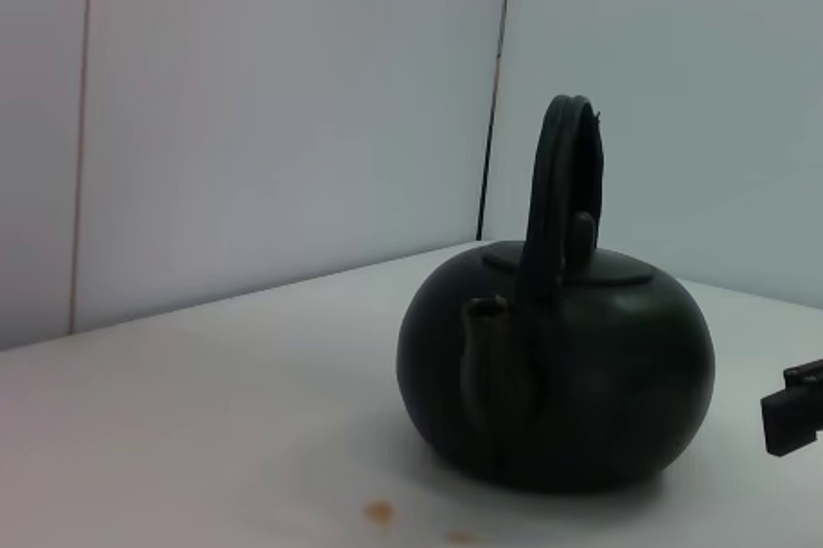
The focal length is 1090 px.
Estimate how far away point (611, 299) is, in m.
0.43
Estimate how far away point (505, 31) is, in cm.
91.9
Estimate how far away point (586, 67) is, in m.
0.89
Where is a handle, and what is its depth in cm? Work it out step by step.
Location: (568, 153)
Edge pixels: (550, 300), (581, 97)
Span in the image = √((581 − 550)² + (300 − 97)²) = 205 px
Physical span ≈ 8.3 cm
Depth = focal length × physical span / span in the image = 1090 × 8.3 / 205 = 44.1 cm
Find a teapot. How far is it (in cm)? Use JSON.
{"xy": [557, 363], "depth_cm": 41.2}
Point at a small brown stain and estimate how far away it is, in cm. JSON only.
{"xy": [381, 512], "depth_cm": 41.2}
